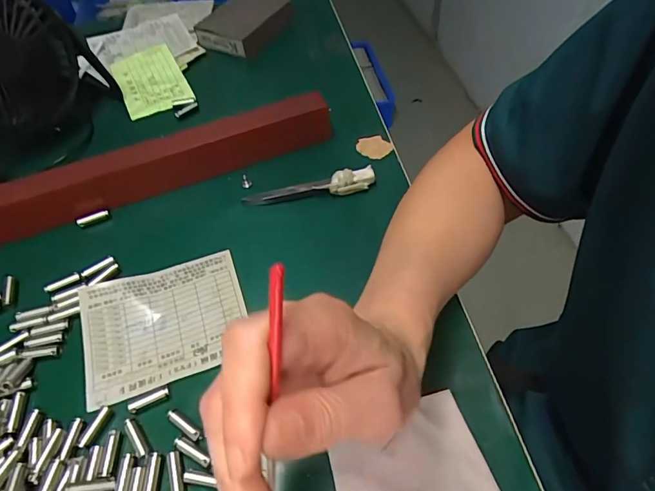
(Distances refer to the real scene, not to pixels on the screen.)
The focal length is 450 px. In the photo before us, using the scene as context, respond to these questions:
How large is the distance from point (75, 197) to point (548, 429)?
0.41m

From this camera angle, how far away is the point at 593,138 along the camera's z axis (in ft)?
0.77

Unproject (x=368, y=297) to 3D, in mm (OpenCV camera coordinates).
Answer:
(23, 29, 249)

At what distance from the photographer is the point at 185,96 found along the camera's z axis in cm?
45.8

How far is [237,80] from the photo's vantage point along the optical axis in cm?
53.0

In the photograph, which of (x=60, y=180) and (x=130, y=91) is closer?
(x=60, y=180)

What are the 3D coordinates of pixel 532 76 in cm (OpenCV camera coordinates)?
(13.2, -10.9, 29.2)

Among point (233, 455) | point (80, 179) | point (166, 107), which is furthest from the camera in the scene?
point (166, 107)

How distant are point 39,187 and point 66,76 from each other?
0.14 meters

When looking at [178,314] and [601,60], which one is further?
[178,314]

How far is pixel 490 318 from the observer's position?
485mm

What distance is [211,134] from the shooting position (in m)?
0.37

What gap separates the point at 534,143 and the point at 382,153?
0.533 feet

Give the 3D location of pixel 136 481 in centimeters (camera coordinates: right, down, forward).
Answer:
(-10.5, 13.1, 24.9)

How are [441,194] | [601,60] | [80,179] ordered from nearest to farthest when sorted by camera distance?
[601,60]
[441,194]
[80,179]

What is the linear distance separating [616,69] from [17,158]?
44.3 cm

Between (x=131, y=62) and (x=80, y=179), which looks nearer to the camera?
(x=80, y=179)

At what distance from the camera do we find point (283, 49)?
523mm

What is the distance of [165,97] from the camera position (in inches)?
18.28

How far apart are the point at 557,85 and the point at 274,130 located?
217mm

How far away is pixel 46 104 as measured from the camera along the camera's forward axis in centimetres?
41.9

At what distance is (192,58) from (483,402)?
0.46 m

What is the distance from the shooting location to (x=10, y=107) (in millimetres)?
396
